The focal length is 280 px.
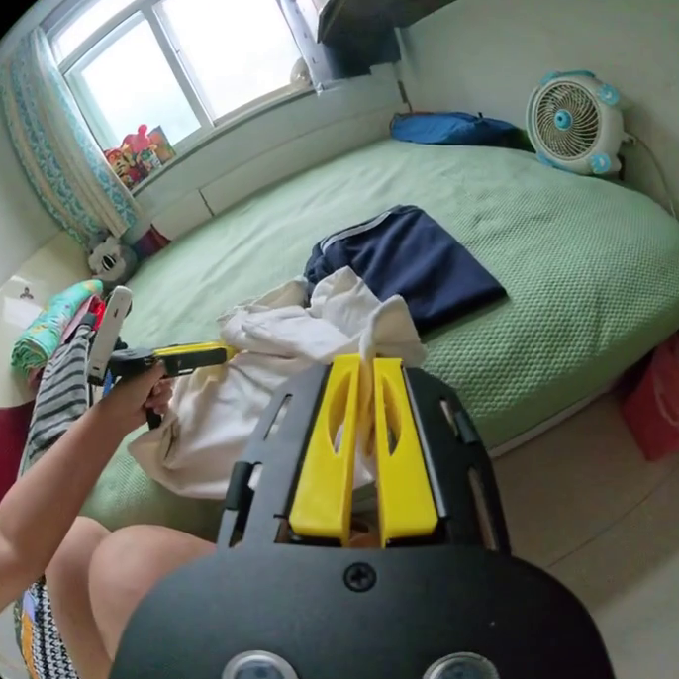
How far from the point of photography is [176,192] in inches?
57.39

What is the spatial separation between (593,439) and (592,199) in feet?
1.973

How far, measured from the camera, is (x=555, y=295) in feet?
0.921

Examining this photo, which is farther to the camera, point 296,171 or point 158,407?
point 296,171

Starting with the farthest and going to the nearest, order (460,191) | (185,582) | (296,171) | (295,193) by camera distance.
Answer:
(296,171), (295,193), (460,191), (185,582)

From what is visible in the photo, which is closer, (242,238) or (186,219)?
(242,238)

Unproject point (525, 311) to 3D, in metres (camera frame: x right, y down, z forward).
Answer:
(0.222, -0.039, 0.287)

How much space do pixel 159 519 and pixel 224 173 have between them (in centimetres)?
174.3

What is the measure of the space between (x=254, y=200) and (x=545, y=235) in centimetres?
137.4

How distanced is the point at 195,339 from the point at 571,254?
695mm

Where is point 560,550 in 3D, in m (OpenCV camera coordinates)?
(0.501, 0.481, 0.380)

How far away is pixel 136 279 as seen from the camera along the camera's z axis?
140.1cm

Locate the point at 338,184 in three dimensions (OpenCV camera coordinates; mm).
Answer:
(-17, -558, 925)

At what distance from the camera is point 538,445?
570 millimetres

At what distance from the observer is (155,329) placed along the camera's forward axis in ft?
2.299

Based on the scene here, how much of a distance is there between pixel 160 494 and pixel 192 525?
70mm

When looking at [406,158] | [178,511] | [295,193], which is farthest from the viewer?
[295,193]

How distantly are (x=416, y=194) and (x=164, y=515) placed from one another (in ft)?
2.694

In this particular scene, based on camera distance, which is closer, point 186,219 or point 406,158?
point 406,158

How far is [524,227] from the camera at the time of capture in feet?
1.241

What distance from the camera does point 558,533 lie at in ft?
1.345

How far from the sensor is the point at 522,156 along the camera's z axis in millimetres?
603

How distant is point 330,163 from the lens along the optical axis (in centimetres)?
130.3
